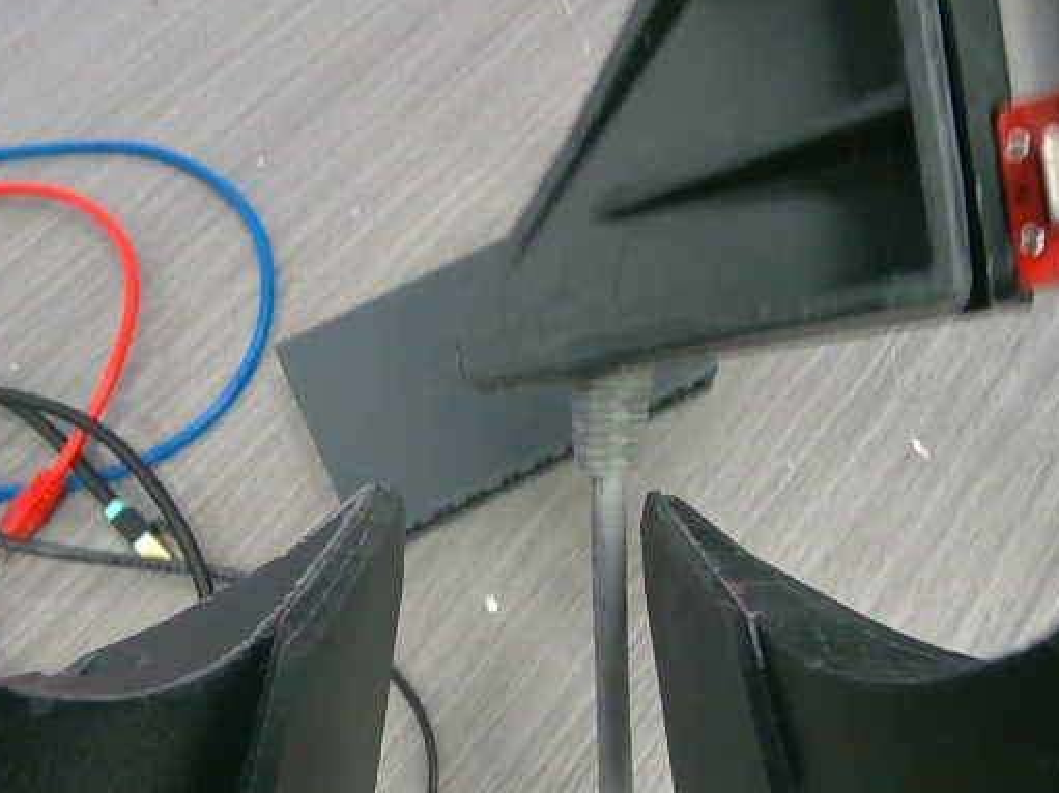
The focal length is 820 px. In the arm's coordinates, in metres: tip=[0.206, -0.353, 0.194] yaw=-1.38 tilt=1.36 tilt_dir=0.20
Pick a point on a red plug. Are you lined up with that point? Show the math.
Red plug: pixel (34, 504)
Going straight down, the gripper lands at: (557, 682)
Error right in the picture: about -0.214 m
Error up in the picture: about 0.070 m
Picture right, in the arm's axes = (cos(yaw), sin(yaw)) = (cos(-1.38), sin(-1.38)) = (0.190, -0.982)
Picture up, in the arm's axes = (-sin(yaw), cos(yaw)) = (0.982, 0.190)
Move = error right * picture right + error up * picture up = -0.214 * (0.190, -0.982) + 0.070 * (0.982, 0.190) = (0.028, 0.223) m
Goal = tip + move = (0.206, -0.353) + (0.028, 0.223) = (0.234, -0.130) m
Distance to move = sqrt(0.028^2 + 0.223^2) = 0.225 m
Lined up (within 0.02 m)? 0.225 >= 0.02, so no
